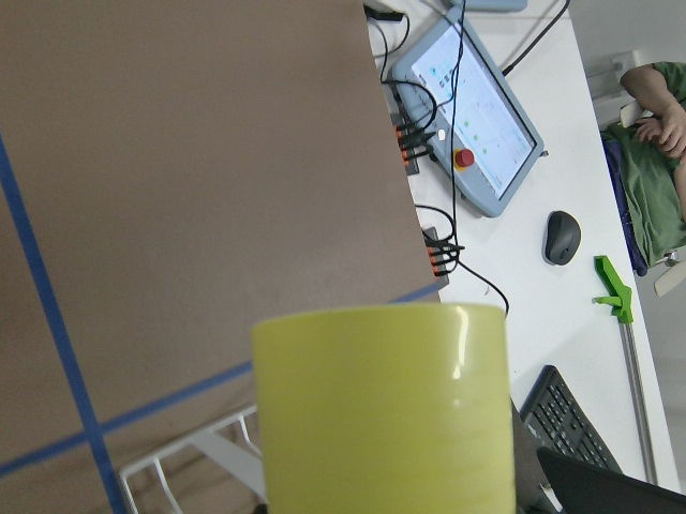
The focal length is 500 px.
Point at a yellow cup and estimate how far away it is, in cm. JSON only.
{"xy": [384, 401], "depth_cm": 10.6}
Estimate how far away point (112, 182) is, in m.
0.41
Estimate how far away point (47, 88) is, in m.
0.39
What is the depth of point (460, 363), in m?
0.11
